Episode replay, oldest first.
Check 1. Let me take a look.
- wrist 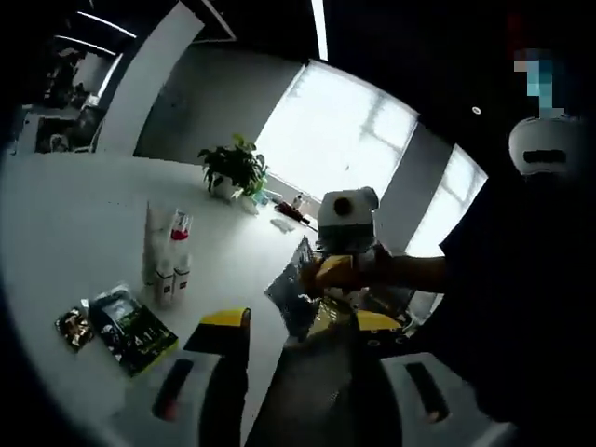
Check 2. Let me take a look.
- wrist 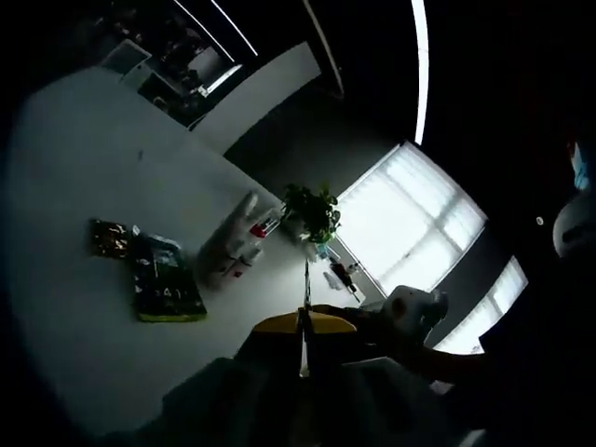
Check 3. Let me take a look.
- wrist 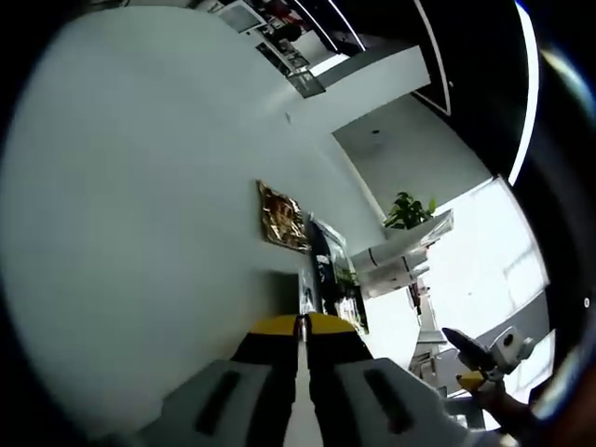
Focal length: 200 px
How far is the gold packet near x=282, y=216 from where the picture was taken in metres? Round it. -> Its depth is about 0.2 m.
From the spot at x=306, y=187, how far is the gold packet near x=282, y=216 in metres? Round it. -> That's roughly 0.1 m.
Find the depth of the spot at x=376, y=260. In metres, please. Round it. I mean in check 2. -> Approximately 2.4 m.
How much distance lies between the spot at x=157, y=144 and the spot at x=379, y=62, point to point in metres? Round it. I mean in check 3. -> About 3.0 m apart.
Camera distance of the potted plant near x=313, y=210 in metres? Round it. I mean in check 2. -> Depth: 1.1 m.
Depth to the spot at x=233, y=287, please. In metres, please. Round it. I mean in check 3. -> I'd estimate 0.1 m.
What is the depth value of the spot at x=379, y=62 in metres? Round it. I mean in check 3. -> Depth: 1.9 m.
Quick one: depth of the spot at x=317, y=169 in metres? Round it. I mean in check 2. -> It's about 2.9 m away.
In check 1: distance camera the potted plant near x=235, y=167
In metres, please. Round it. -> I'd say 0.9 m.
